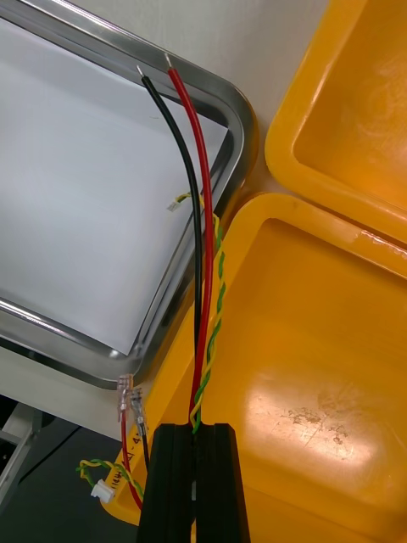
What's the length of the vector from the surface at (139, 0) to the surface at (110, 232)? Use cm.
Around 16.0 centimetres, point to point.
I need to know: is the surface at (77, 211) over 10 centimetres from the camera? Return a boolean.
true
How far from the camera would you say the surface at (112, 278) is? Use cm.
That's 28.6 centimetres.
Which of the surface at (317, 419) or the surface at (393, 137) is the shorter distance from the camera?
Going with the surface at (393, 137).
Compute the depth of the surface at (47, 519) in camera coordinates. Use cm.
The depth is 85.5 centimetres.
Distance of the surface at (110, 232) from the lens? Use cm.
Estimated at 27.2 centimetres.
